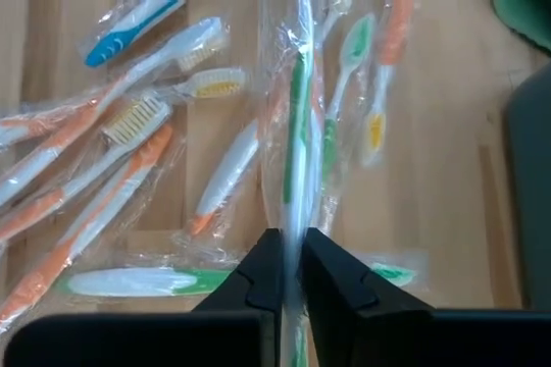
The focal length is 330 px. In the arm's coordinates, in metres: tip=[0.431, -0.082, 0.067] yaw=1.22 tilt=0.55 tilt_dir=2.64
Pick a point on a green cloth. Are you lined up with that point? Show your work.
Green cloth: at (546, 20)
Going straight down, the gripper lands at: (270, 241)
Error right in the picture ≈ 0.179 m
Error up in the picture ≈ 0.143 m
Picture right, in the arm's axes = (cos(yaw), sin(yaw)) = (cos(1.22), sin(1.22)) = (0.344, 0.939)
Picture up, in the arm's axes = (-sin(yaw), cos(yaw)) = (-0.939, 0.344)
Move = error right * picture right + error up * picture up = 0.179 * (0.344, 0.939) + 0.143 * (-0.939, 0.344) = (-0.073, 0.217) m
Target = tip + move = (0.431, -0.082) + (-0.073, 0.217) = (0.358, 0.135) m
Distance to move = sqrt((-0.073)^2 + 0.217^2) = 0.229 m
Lined up (within 0.02 m)? 0.229 >= 0.02, so no
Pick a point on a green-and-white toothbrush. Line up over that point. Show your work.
Green-and-white toothbrush: at (357, 42)
Going straight down, the gripper lands at: (270, 241)
Error right in the picture ≈ 0.050 m
Error up in the picture ≈ 0.117 m
Picture right, in the arm's axes = (cos(yaw), sin(yaw)) = (cos(1.22), sin(1.22)) = (0.344, 0.939)
Picture up, in the arm's axes = (-sin(yaw), cos(yaw)) = (-0.939, 0.344)
Move = error right * picture right + error up * picture up = 0.050 * (0.344, 0.939) + 0.117 * (-0.939, 0.344) = (-0.093, 0.087) m
Target = tip + move = (0.431, -0.082) + (-0.093, 0.087) = (0.338, 0.005) m
Distance to move = sqrt((-0.093)^2 + 0.087^2) = 0.127 m
Lined up before the move (within 0.02 m)? 0.127 >= 0.02, so no
